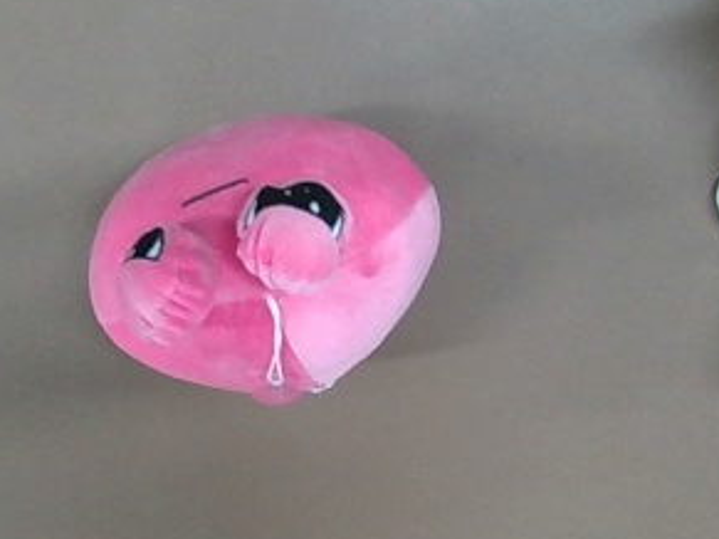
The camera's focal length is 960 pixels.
<question>i need the depth for pixel (475, 302)
a) 23 in b) 63 in c) 14 in d) 39 in</question>
<answer>a</answer>
<question>the depth at pixel (55, 357)?
a) 8 in b) 17 in c) 12 in d) 24 in</question>
<answer>d</answer>
<question>What distance is pixel (319, 416) from the camera at?
a) 39 in b) 24 in</question>
<answer>b</answer>
<question>Report the depth value at pixel (386, 394).
a) 47 in b) 91 in c) 24 in d) 12 in</question>
<answer>c</answer>
<question>Guess how far pixel (315, 63) is from the lens.
a) 22 in b) 10 in</question>
<answer>a</answer>
<question>distance camera pixel (710, 45)
a) 13 in b) 36 in c) 59 in d) 22 in</question>
<answer>d</answer>
